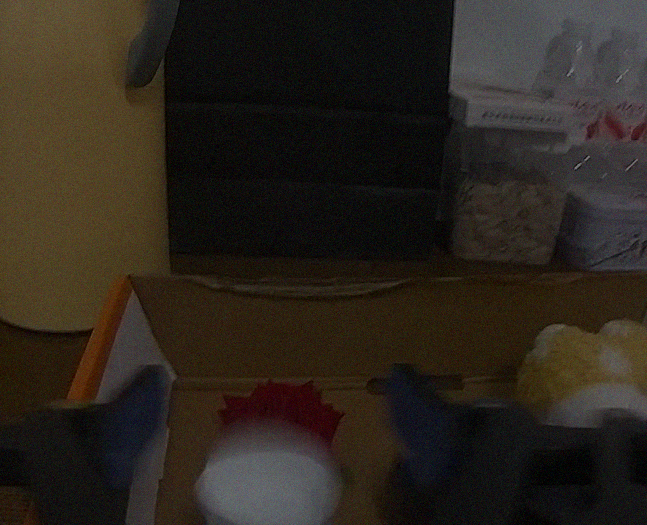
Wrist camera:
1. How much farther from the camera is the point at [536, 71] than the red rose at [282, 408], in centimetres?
31.8 centimetres
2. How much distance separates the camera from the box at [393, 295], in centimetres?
31.9 centimetres
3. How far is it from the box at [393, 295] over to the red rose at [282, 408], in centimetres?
9.1 centimetres
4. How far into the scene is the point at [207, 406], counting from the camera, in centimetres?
30.8 centimetres
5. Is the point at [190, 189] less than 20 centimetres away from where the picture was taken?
no
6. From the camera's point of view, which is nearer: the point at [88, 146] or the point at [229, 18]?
the point at [88, 146]
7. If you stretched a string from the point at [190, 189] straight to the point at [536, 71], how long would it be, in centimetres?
37.8 centimetres
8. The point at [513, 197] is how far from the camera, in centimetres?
49.6 centimetres
